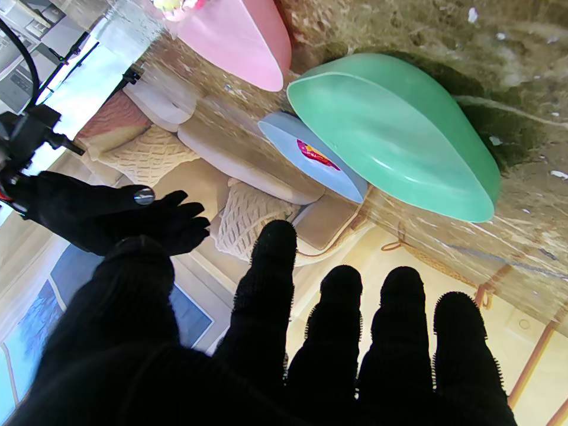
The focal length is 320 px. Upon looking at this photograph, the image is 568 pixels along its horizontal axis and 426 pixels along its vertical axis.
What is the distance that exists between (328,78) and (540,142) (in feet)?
0.359

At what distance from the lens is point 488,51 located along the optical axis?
0.114 m

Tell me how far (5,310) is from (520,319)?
115.2 centimetres

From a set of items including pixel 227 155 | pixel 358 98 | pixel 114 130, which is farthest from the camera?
pixel 114 130

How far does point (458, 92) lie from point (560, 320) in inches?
15.27

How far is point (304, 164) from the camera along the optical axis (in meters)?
0.417

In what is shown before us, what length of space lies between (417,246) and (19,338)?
3.208ft

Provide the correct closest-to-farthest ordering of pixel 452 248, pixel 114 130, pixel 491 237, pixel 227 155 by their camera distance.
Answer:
pixel 491 237 → pixel 452 248 → pixel 227 155 → pixel 114 130

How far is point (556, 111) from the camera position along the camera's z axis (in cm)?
11.7

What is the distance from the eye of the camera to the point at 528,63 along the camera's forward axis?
0.108 metres

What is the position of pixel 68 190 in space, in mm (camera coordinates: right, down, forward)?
(-193, -20, 297)

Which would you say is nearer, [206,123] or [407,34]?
[407,34]

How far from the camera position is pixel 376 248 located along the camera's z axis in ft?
2.008

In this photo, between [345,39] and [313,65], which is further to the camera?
[313,65]

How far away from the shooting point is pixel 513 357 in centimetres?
47.6

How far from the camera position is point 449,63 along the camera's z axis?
13.1cm

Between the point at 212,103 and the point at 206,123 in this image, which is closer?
the point at 212,103

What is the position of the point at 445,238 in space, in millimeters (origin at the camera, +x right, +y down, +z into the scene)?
(188, 29, 366)

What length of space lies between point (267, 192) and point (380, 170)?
1.663 feet

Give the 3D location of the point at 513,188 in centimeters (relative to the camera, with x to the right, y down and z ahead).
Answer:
(13.2, -1.4, 18.0)

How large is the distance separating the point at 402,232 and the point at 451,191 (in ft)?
0.996

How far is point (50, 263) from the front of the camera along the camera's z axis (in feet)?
2.856

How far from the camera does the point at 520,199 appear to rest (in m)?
0.187
